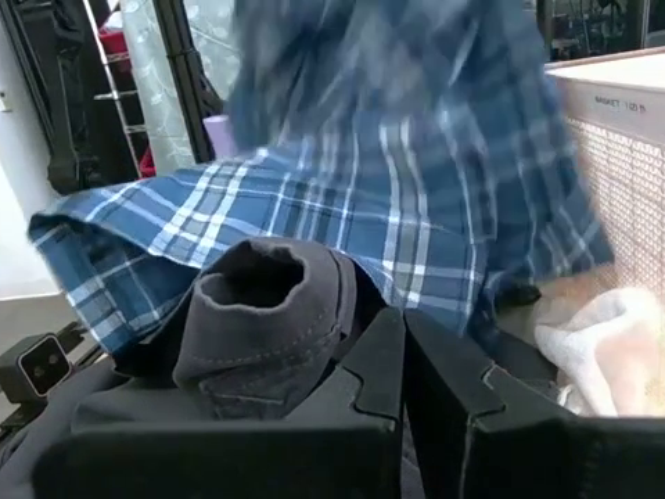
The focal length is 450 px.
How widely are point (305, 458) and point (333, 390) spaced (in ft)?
0.105

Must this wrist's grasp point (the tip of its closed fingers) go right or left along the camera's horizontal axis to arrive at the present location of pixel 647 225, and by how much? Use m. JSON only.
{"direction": "right", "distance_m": 0.128}

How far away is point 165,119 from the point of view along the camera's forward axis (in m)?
2.453

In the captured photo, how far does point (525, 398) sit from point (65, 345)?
19.55 inches

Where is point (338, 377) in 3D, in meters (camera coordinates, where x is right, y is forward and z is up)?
(0.001, 0.070, -0.020)

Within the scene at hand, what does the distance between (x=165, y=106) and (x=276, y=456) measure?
2.663 m

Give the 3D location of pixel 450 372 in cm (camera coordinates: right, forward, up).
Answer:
(1.9, 7.1, -2.0)

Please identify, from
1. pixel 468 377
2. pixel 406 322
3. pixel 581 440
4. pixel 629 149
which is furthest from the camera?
pixel 629 149

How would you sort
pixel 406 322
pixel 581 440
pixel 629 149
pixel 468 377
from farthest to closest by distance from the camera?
1. pixel 629 149
2. pixel 406 322
3. pixel 468 377
4. pixel 581 440

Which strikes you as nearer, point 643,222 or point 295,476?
point 295,476

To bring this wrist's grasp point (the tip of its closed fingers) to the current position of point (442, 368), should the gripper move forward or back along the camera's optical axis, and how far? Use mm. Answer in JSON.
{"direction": "back", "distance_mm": 35}

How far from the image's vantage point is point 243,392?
0.130 meters

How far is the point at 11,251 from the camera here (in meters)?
2.714

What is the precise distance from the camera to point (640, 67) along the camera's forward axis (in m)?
0.313

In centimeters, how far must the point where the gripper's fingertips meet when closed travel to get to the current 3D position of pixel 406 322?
1.4

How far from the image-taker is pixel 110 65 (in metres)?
2.479

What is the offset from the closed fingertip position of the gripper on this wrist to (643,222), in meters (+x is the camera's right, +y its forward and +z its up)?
(0.128, 0.093, 0.032)

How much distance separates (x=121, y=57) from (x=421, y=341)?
282.8 cm

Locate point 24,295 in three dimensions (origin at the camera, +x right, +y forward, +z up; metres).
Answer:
(-1.830, 2.807, -0.277)

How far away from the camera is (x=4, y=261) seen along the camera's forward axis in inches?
108.01

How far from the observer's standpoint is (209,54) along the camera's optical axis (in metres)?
2.321

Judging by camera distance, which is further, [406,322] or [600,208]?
[600,208]

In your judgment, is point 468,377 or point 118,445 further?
point 468,377

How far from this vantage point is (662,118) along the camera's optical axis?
16.6 centimetres

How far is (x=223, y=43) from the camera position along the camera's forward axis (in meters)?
2.295

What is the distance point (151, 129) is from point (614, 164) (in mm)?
2622

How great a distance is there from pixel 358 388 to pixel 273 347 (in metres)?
0.061
